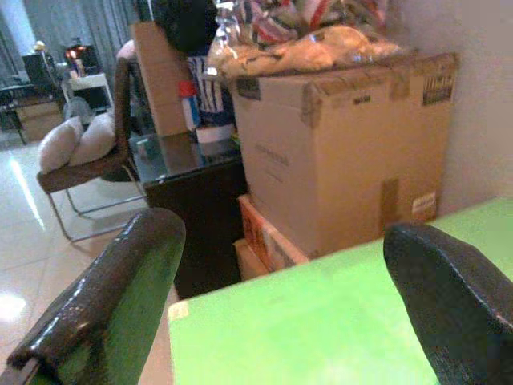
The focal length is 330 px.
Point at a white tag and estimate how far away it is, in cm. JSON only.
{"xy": [425, 202], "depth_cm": 66.3}
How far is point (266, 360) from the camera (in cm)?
33.4
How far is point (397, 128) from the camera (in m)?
0.561
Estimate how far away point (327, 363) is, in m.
0.325
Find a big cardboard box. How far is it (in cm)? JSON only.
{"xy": [345, 146], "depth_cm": 52.5}
